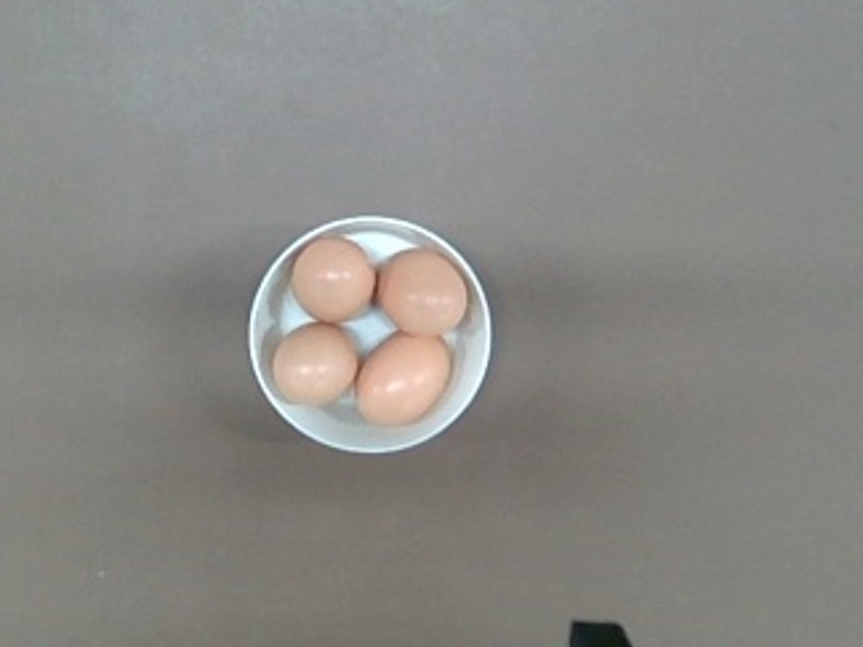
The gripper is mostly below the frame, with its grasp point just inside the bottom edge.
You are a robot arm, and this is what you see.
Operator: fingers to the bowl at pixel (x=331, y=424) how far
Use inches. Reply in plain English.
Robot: Straight-line range from the fingertips to the bowl at pixel (x=331, y=424): 14.4 in.
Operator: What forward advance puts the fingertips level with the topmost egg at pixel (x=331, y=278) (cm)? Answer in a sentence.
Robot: Ignoring sideways offset, the topmost egg at pixel (x=331, y=278) is ahead of the fingertips along the gripper's axis by 34.1 cm.
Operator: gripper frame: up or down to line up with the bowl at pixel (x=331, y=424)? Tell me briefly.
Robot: It's down in the gripper's frame.
